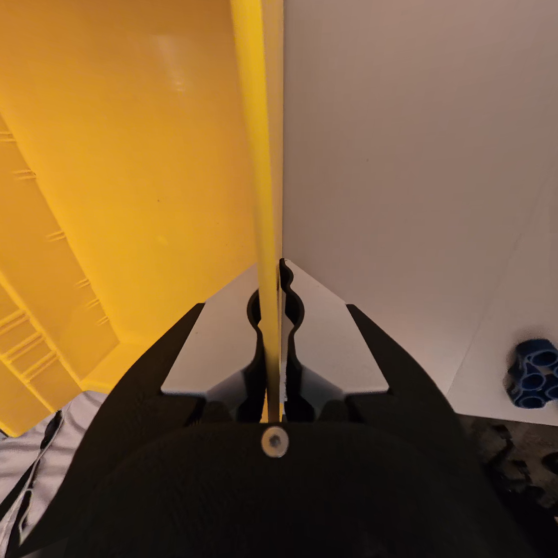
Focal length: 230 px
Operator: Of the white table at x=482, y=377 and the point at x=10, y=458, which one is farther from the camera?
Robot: The point at x=10, y=458 is more distant.
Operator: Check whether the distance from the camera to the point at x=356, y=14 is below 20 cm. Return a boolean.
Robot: True
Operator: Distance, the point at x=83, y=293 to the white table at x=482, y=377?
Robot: The distance is about 39.7 cm.
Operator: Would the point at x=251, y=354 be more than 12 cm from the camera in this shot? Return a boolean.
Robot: False
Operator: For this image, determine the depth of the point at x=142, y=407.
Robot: About 6.0 cm from the camera.
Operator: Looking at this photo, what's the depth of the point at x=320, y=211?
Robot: I'd say 16.5 cm.
